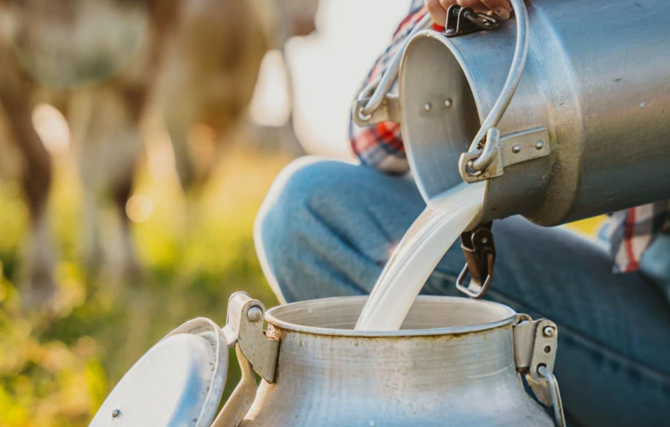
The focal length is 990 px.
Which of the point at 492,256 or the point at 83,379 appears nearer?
the point at 492,256

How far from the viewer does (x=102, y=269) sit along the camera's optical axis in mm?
3695

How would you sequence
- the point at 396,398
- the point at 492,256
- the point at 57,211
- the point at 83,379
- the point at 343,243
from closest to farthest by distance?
the point at 396,398, the point at 492,256, the point at 343,243, the point at 83,379, the point at 57,211

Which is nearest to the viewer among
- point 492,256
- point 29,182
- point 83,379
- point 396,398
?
point 396,398

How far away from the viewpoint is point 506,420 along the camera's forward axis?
35.7 inches

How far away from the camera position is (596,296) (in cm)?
132

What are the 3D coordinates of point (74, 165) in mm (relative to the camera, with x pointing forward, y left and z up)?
(3821, 997, 185)

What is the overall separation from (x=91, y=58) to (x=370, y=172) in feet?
7.71

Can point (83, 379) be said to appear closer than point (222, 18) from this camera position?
Yes

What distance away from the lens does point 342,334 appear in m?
0.90

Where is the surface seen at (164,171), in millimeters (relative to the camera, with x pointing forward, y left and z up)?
(6822, 1170, 287)

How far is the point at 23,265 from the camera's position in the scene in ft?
10.9

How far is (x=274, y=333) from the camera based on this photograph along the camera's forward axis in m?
0.97

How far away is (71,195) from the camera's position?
20.0 feet

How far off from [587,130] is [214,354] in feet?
1.42

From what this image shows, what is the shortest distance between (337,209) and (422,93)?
25 cm

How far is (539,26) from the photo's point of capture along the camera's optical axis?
102 cm

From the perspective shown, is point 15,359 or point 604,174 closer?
point 604,174

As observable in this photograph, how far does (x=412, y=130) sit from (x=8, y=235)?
3.18 meters

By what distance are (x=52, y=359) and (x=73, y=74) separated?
132 cm

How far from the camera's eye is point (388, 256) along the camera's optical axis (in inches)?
51.4

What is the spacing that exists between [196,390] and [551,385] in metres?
0.34

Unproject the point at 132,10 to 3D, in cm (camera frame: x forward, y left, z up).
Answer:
(359, 73, 73)
